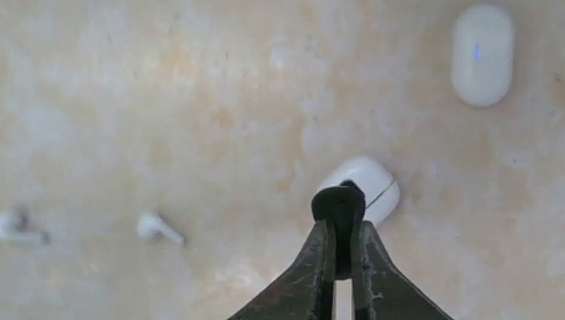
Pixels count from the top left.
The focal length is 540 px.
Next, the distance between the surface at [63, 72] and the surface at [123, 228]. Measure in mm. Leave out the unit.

109

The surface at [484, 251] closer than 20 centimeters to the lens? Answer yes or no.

no

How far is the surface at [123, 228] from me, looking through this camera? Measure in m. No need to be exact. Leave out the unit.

0.38

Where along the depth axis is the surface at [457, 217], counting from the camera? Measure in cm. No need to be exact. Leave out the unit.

36

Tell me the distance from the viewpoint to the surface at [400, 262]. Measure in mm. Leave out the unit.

366

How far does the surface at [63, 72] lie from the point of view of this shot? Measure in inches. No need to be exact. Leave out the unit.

15

